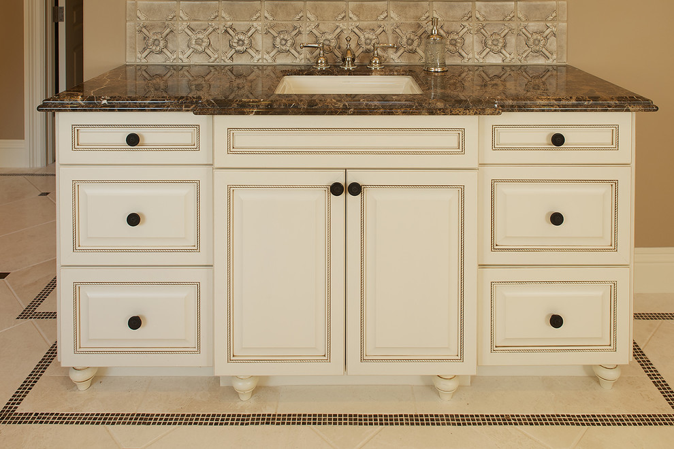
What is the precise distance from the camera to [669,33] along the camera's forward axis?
2.49m

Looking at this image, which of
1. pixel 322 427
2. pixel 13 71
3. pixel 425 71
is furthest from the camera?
pixel 13 71

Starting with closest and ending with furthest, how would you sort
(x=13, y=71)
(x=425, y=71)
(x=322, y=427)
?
(x=322, y=427)
(x=425, y=71)
(x=13, y=71)

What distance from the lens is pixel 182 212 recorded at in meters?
1.90

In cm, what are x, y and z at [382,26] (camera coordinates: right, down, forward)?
(16, -67, 244)

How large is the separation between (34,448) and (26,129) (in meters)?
3.45

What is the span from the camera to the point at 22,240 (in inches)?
132

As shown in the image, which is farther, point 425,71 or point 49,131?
point 49,131

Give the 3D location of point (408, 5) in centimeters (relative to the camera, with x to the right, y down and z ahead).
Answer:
(24, -74, 243)

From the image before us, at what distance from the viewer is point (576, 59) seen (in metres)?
2.46

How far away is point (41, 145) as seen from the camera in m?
4.79

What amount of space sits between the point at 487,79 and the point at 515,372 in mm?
876

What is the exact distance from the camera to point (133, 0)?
2432mm

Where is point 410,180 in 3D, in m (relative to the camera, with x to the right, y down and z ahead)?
(0.19, -0.11, 1.84)

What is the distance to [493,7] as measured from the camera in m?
2.43

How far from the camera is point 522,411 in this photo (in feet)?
6.39

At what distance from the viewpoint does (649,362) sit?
7.30ft

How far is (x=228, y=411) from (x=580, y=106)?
123 centimetres

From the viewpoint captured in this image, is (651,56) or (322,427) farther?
(651,56)

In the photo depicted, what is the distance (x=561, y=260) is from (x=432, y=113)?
0.54 m

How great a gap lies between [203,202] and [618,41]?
1.56m

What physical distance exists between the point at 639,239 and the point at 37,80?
378cm

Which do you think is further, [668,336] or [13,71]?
[13,71]
